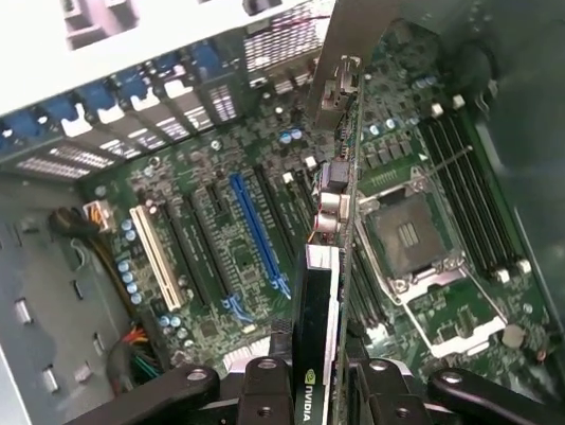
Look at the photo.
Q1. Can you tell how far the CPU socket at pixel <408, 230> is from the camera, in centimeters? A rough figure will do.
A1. 35 cm.

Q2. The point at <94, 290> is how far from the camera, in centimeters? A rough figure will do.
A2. About 31 cm from the camera.

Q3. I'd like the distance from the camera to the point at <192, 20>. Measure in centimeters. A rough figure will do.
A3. Maybe 20 cm.

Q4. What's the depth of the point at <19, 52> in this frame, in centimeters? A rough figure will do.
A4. It's 36 cm away.

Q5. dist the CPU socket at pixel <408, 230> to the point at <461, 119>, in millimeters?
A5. ~105 mm

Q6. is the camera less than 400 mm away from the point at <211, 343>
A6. Yes.

